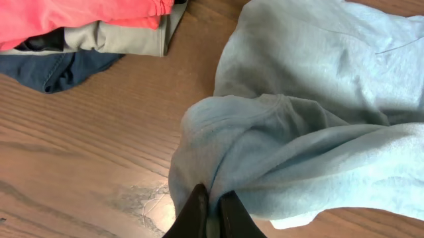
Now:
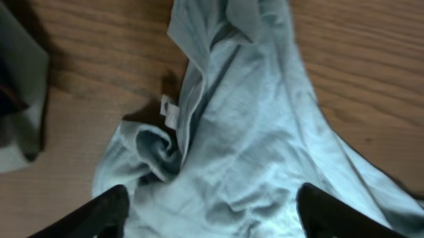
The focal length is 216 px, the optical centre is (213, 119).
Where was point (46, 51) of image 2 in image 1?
out of view
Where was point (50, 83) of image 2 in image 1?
[185, 10]
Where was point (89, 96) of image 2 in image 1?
[208, 23]
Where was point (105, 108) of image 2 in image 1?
[217, 32]
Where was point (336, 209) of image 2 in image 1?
on the gripper
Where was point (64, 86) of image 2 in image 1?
[193, 14]
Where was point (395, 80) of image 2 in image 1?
out of view
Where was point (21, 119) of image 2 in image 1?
[169, 20]
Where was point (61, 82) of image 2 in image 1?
[192, 10]
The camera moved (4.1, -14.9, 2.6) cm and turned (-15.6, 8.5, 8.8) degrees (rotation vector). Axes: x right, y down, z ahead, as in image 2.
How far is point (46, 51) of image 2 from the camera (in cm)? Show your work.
Match in image 1: out of view, so can't triangulate
Depth by eye ≈ 16.5 cm
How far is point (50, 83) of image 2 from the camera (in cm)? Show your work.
Match in image 1: (185, 10)
Lens distortion: small
Corrected for the turn = (185, 10) rotated by (15.6, -8.5, -8.8) degrees = (116, -75)
Disparity in y = -75 − 83 = -158 px
Pixels from centre = -75 − 119 = -194 px
Depth = (focal length × move down − pixels from centre × move ahead) / disparity = (216 × (-14.9) − (-194) × 2.6) / (-158) = (-3218.4 − (-504.4)) / (-158) = -2714 / (-158) = 17.2 cm
